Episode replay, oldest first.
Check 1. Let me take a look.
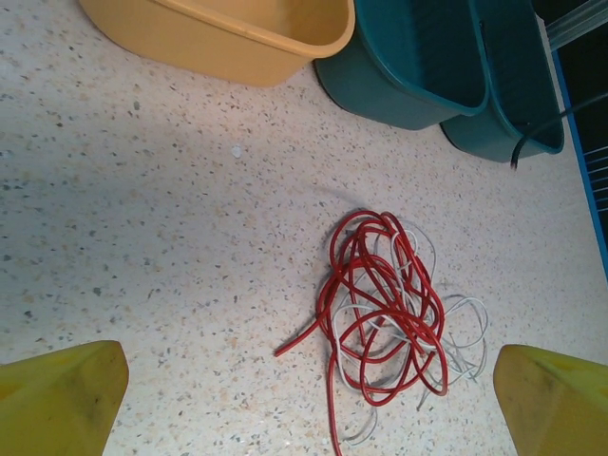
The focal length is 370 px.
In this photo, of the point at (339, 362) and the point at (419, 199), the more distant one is the point at (419, 199).
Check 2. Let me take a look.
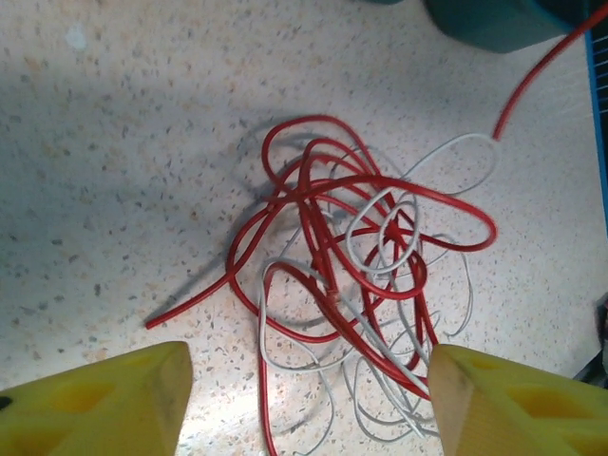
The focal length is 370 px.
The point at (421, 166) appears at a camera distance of 26.3cm.
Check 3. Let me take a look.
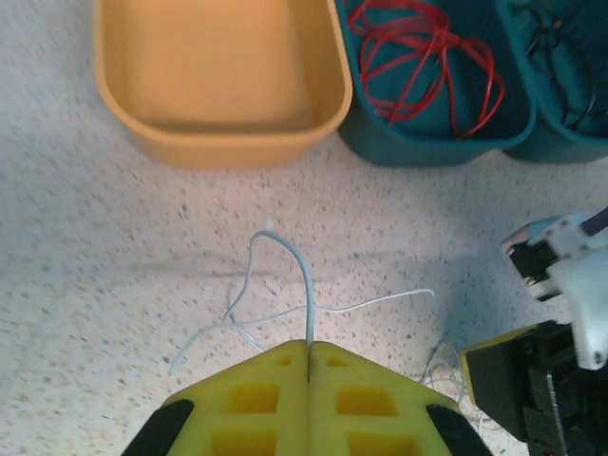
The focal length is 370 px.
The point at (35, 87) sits 26.7cm from the camera.
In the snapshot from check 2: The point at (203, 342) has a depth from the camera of 15.9cm.
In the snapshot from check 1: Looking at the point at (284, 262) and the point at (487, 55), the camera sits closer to the point at (284, 262).
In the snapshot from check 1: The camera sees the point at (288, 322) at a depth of 23.5cm.
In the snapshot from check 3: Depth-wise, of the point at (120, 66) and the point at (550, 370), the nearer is the point at (550, 370).
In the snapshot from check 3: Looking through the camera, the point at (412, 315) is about 29.2cm away.
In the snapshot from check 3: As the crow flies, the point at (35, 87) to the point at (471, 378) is 36.8cm.
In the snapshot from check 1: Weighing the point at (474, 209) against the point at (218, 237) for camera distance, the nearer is the point at (218, 237).
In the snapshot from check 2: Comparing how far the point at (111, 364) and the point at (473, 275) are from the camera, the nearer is the point at (111, 364).
